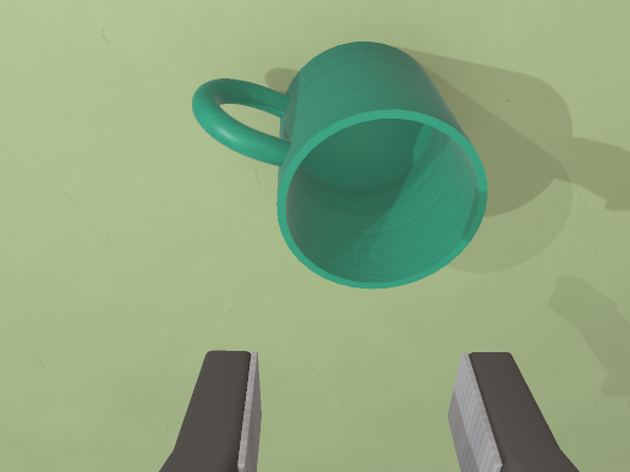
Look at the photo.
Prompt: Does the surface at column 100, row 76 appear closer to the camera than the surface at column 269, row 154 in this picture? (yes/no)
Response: No.

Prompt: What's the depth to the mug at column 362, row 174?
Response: 266 mm.

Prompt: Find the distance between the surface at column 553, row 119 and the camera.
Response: 257 mm.

